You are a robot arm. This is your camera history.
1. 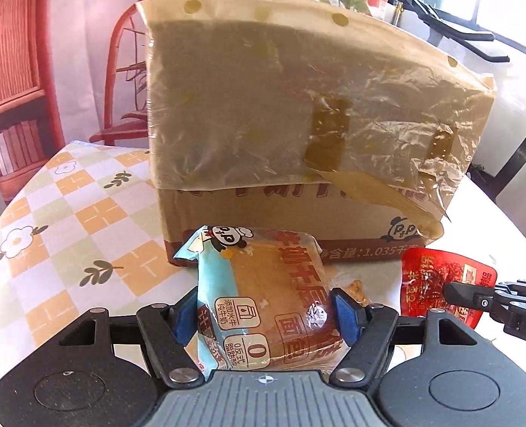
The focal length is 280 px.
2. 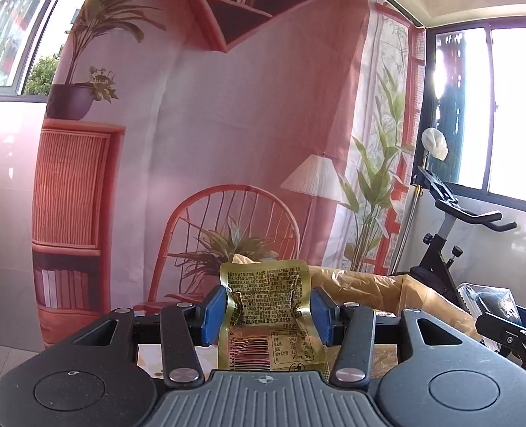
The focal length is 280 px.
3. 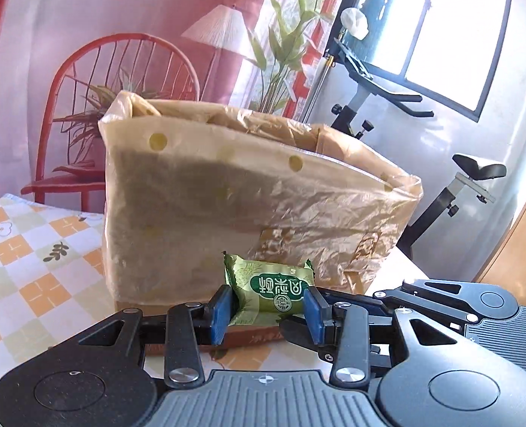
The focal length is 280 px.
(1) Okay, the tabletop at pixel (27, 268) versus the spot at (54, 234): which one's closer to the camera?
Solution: tabletop at pixel (27, 268)
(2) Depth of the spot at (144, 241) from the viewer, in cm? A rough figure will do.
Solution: 17
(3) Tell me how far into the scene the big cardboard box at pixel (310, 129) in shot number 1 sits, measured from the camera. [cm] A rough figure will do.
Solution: 18
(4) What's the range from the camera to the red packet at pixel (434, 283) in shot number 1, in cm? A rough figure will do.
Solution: 19
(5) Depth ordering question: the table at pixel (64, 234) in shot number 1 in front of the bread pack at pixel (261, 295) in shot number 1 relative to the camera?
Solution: No
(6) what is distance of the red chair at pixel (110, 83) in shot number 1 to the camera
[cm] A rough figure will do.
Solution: 50
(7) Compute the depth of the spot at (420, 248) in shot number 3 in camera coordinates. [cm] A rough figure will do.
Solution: 125
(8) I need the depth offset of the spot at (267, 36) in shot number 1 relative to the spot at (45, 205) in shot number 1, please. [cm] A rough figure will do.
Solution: -16
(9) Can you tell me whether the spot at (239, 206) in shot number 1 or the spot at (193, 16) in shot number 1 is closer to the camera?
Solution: spot at (193, 16) in shot number 1
